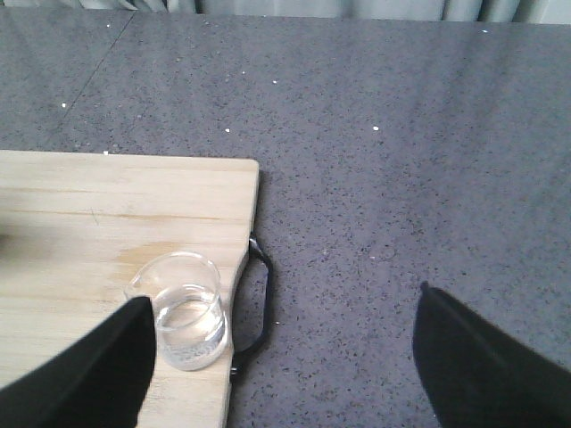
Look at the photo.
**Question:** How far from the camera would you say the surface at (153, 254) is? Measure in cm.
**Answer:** 32.5 centimeters

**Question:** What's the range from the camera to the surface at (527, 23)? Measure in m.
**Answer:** 0.603 meters

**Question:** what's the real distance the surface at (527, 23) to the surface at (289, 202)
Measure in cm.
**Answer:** 46.3 centimeters

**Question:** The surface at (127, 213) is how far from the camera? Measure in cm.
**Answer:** 35.2 centimeters

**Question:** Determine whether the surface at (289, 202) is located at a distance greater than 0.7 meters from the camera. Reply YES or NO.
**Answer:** NO

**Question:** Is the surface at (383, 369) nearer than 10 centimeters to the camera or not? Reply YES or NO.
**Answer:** NO

